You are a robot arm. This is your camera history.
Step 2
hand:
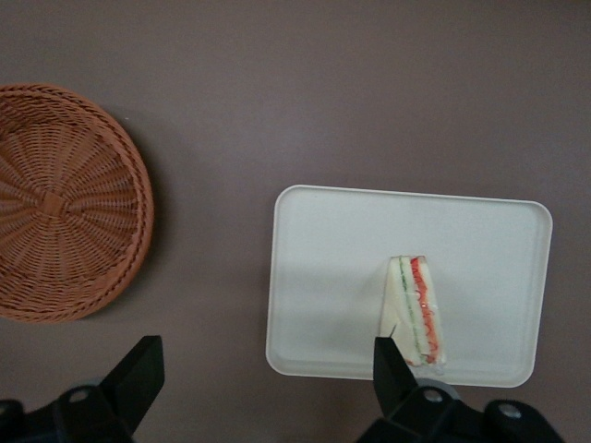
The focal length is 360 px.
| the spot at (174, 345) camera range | 50.5 centimeters |
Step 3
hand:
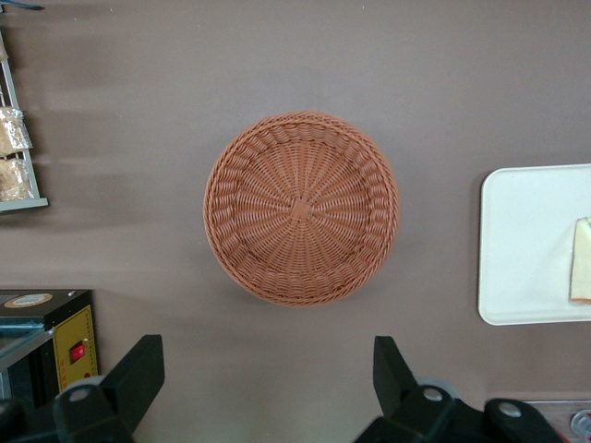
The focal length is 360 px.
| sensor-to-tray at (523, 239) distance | 59.4 centimeters |
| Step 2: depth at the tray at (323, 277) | 49.7 centimeters |
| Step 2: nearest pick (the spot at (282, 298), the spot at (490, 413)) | the spot at (490, 413) |
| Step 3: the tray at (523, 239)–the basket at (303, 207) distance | 37.1 centimeters |
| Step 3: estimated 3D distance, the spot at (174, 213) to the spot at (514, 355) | 63.8 centimeters |
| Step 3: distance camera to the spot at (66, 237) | 60.2 centimeters |
